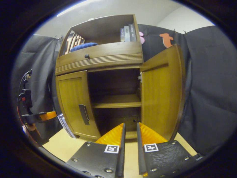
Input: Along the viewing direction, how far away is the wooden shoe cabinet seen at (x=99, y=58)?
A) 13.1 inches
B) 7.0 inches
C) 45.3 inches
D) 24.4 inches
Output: A) 13.1 inches
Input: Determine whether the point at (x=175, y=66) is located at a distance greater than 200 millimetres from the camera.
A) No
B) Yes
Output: A) No
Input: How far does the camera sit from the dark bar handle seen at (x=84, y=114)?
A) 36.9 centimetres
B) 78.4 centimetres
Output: A) 36.9 centimetres
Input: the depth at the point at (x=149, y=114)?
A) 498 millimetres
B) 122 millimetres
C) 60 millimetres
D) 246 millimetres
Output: D) 246 millimetres
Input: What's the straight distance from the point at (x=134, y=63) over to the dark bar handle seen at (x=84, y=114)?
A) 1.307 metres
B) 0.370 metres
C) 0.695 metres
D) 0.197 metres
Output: B) 0.370 metres
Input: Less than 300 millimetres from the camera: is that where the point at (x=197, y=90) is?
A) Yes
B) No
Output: B) No
